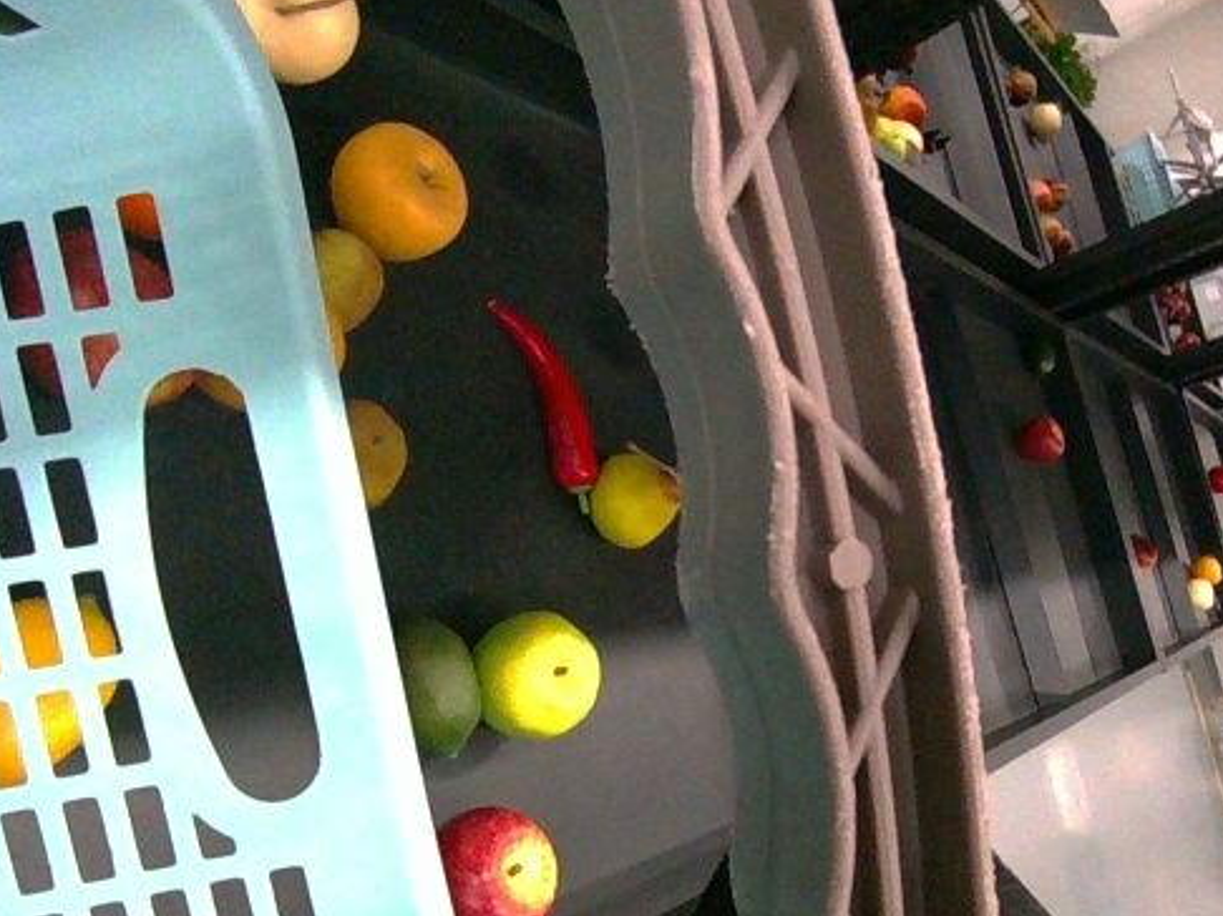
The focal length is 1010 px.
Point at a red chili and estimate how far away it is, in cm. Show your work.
Position in the image: (569, 439)
Endpoints: (520, 313), (588, 490)
Size in pixels = √((588 - 520)² + (490 - 313)²) = 190 px
Physical size ≈ 13.3 cm
Depth = focal length · physical size / size in pixels = 1010 · 13.3 / 190 = 70.7 cm
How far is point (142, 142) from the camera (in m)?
0.229
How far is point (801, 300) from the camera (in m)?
0.071
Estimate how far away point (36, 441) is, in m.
0.258
